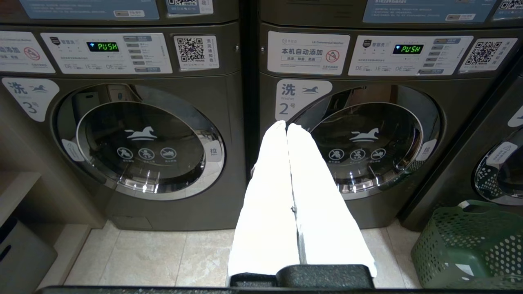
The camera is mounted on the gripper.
the QR sticker seen at (x=197, y=48) - width (millimeters)	98
the green laundry basket seen at (x=467, y=250) or the QR sticker seen at (x=197, y=48) farther away	green laundry basket
